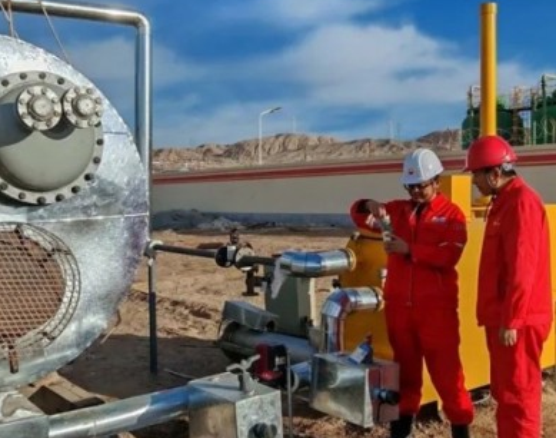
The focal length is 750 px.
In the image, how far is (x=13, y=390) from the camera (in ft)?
9.38

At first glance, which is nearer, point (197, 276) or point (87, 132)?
point (87, 132)

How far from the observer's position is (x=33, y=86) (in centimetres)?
263

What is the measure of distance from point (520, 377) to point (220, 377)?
1.32 meters

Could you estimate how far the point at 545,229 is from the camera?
3350 mm

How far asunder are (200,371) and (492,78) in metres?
3.04

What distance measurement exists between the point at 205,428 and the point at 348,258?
5.20 feet

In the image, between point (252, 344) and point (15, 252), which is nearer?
point (15, 252)

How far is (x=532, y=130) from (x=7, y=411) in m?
20.1

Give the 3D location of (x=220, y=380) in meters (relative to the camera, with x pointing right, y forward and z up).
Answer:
(-0.22, 2.93, -0.63)

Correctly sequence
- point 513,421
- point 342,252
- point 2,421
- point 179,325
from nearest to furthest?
point 2,421
point 513,421
point 342,252
point 179,325

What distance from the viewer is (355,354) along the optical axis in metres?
3.42

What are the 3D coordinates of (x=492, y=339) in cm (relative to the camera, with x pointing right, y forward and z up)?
(96, 337, -54)

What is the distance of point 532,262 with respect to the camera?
10.6 ft

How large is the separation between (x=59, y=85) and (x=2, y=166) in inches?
14.3

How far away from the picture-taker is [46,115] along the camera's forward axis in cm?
260

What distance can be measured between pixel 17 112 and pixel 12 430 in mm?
1067

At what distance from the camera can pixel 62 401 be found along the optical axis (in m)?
3.54

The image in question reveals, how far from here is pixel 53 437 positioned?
261 cm

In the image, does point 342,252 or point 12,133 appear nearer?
point 12,133

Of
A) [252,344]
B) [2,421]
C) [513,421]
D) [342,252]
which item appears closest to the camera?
[2,421]

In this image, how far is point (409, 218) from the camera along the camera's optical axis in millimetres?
3688

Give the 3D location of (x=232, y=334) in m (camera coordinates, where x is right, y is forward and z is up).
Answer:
(-0.32, 5.26, -0.81)
